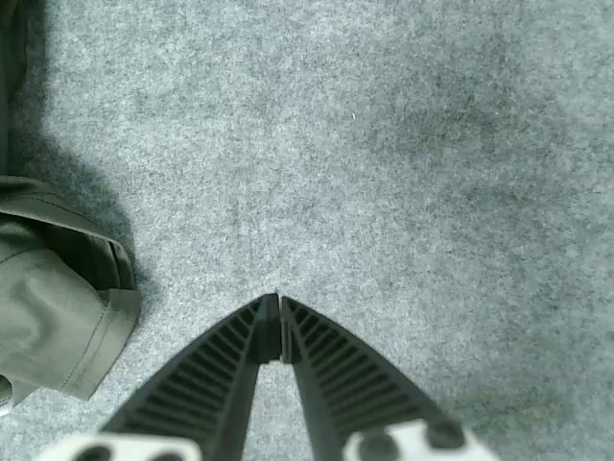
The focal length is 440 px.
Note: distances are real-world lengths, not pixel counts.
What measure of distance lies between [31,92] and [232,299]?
0.466 ft

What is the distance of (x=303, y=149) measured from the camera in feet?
0.708

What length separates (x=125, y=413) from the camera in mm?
82

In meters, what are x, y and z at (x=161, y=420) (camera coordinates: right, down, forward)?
(-0.025, 0.036, 0.081)

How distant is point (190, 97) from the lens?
8.30 inches

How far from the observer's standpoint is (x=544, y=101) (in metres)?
0.207

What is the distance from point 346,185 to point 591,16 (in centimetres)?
13.4

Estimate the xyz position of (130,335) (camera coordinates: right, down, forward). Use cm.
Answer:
(-9.0, 5.9, 23.6)

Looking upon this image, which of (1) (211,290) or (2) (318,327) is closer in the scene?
(2) (318,327)

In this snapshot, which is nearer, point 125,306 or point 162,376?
point 162,376

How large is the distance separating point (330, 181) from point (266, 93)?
0.172 feet

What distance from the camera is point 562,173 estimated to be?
21.6 centimetres

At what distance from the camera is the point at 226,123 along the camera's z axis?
21.3 cm

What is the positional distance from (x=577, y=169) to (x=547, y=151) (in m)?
0.019

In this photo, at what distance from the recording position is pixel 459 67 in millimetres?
205

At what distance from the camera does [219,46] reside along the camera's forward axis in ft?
0.673
